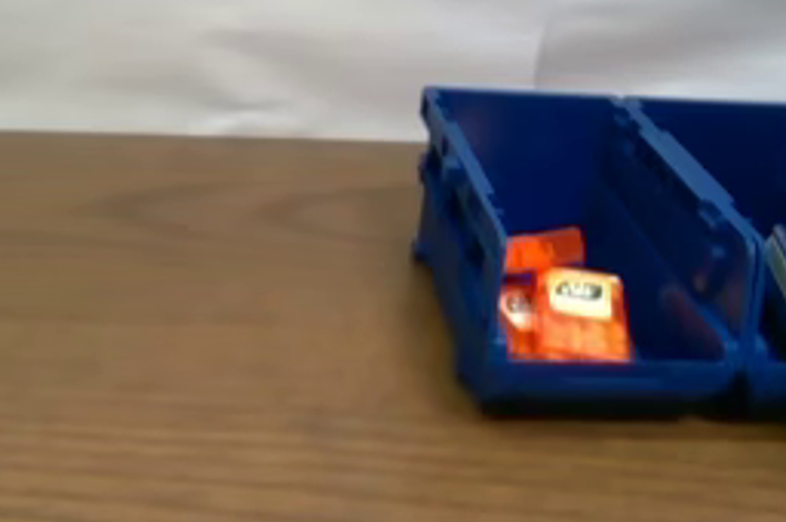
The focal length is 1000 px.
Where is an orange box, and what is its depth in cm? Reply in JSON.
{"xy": [581, 296], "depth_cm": 41.4}
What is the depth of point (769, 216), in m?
0.510
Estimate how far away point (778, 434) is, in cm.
40.1
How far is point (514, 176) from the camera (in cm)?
50.3
